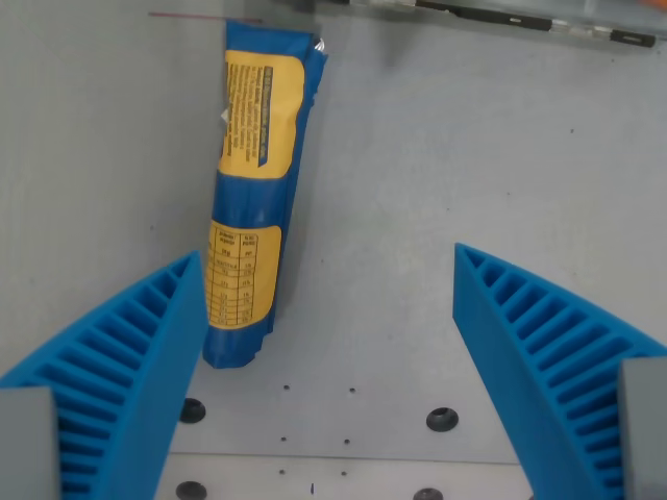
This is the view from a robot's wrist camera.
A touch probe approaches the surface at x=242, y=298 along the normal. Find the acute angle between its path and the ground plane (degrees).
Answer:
67
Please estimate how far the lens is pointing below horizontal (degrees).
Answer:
64
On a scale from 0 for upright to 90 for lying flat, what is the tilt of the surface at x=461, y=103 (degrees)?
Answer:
90
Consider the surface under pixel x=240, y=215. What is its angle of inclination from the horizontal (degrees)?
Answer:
8
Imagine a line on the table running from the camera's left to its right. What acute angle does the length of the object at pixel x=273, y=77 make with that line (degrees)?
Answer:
81
